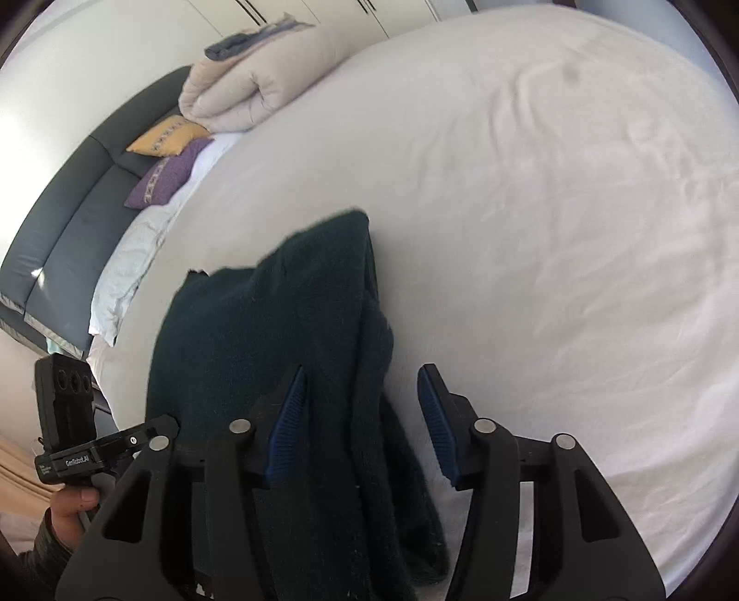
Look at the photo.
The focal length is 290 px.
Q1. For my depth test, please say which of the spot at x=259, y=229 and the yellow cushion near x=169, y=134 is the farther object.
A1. the yellow cushion near x=169, y=134

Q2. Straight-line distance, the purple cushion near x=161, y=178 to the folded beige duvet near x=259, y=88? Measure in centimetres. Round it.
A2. approximately 56 cm

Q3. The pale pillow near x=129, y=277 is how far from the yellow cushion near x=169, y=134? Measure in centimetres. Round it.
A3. approximately 80 cm

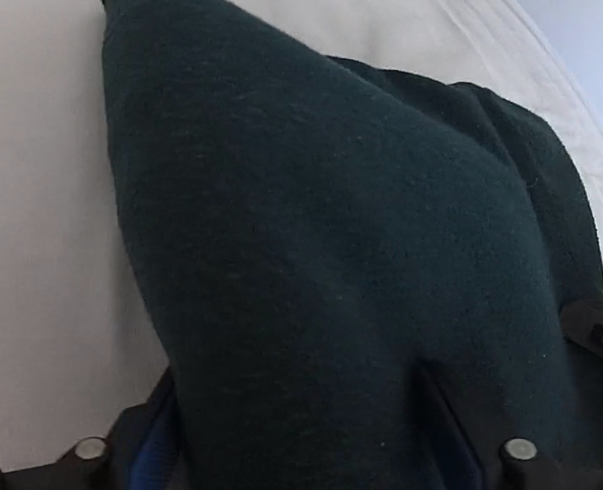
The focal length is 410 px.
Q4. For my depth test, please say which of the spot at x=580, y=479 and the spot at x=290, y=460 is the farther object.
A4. the spot at x=290, y=460

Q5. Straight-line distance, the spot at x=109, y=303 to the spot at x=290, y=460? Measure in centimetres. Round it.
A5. approximately 7 cm

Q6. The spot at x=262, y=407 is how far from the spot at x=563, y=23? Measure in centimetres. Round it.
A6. approximately 153 cm

